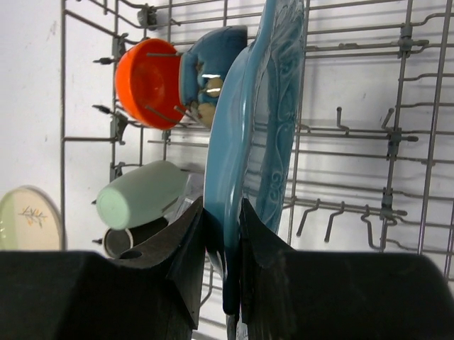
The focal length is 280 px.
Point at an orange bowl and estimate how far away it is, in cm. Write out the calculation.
Position in the image: (145, 79)
Opposite edges: (146, 40), (151, 126)
Apparent size = √((151 - 146)² + (126 - 40)²) = 86 px
Real size ≈ 10.1 cm
Depth = focal length × real size / apparent size = 280 × 10.1 / 86 = 32.9 cm
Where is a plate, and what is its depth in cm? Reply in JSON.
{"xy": [270, 79], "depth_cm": 17.0}
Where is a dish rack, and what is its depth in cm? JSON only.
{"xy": [371, 177], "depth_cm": 33.3}
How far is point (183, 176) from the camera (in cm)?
40.1
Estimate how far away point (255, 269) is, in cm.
6.3
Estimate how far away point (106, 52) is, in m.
0.495
